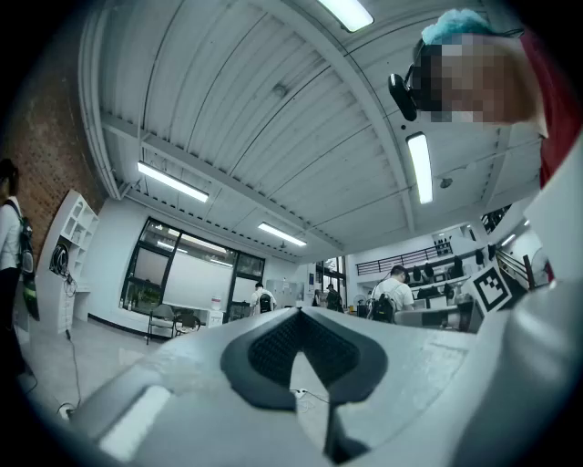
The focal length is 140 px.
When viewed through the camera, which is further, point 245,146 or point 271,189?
point 271,189

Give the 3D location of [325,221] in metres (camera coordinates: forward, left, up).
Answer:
(2.822, -0.636, 0.313)

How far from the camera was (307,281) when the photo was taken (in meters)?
5.232

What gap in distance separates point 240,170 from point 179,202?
185.6cm

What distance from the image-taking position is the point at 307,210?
8.352 ft

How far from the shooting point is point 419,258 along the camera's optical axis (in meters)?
5.584

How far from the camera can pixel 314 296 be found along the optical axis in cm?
506.3

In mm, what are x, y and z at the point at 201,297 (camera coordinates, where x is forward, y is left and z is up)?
(2812, 2277, -1503)

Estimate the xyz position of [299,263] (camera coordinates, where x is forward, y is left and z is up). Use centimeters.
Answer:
(491.7, -14.6, -97.9)

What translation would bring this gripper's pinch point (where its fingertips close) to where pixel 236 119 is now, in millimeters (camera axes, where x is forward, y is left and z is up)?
(1037, 638, 1299)

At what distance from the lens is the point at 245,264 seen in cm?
390.4

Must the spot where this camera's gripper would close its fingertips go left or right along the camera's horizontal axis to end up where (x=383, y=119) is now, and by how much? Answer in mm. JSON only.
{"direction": "right", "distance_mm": 871}

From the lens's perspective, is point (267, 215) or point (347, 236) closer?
point (267, 215)

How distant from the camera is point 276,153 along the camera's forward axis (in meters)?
1.540

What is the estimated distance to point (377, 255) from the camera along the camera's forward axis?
692.5 centimetres

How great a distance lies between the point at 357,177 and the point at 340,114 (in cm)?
90.2

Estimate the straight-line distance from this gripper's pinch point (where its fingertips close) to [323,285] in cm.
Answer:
630.2

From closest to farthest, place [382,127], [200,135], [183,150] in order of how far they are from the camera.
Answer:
1. [382,127]
2. [200,135]
3. [183,150]

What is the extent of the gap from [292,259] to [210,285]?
2758mm

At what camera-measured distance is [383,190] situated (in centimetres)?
189.3

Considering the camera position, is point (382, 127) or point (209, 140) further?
point (209, 140)

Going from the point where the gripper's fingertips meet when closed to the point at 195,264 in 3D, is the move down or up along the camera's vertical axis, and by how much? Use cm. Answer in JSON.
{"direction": "down", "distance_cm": 66.2}

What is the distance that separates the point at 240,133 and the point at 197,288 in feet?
11.069

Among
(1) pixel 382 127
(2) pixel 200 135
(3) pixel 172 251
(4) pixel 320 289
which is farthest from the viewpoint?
(4) pixel 320 289

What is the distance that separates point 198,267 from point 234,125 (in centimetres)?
319.6

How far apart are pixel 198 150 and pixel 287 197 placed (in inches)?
59.28

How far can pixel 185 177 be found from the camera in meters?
1.826
